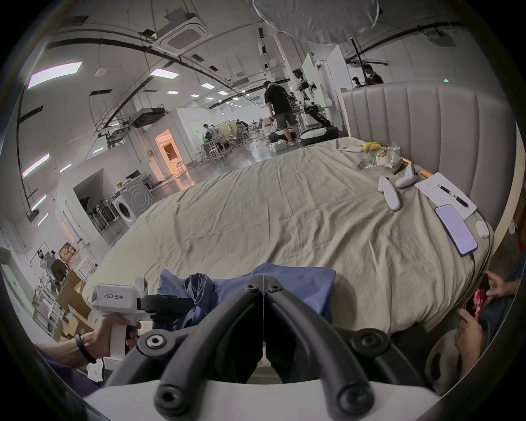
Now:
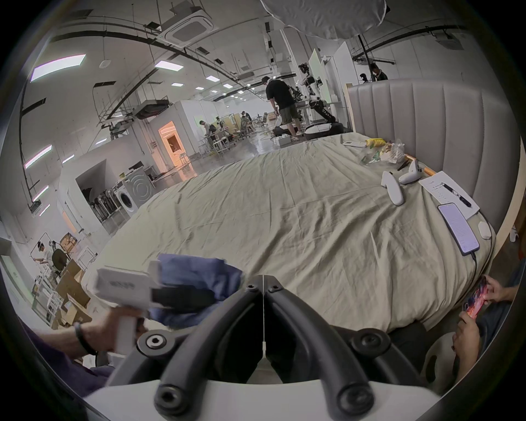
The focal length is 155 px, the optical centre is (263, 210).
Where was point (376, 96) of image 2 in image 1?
[370, 100]
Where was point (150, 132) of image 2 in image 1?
[146, 140]
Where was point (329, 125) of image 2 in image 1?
[325, 129]
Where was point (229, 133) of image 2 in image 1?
[225, 140]
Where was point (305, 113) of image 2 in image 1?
[300, 117]
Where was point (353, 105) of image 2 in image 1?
[347, 109]
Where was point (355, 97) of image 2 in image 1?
[350, 102]
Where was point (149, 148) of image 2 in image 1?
[145, 157]
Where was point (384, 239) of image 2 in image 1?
[382, 246]
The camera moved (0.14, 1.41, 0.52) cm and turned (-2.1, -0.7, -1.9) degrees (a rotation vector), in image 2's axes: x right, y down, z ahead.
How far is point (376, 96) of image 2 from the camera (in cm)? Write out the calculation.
In image 1: (370, 100)
Lens distortion: too large to triangulate
Estimated depth ≈ 51.4 cm
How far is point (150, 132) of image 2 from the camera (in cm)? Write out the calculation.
In image 1: (146, 140)
Lens distortion: too large to triangulate
Estimated depth ≈ 573.8 cm
